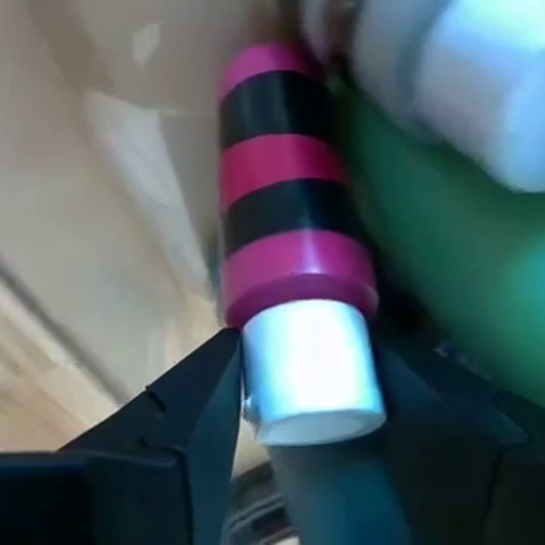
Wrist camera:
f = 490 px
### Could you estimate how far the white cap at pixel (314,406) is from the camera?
85 mm

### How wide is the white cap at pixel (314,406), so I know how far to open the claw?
24 mm

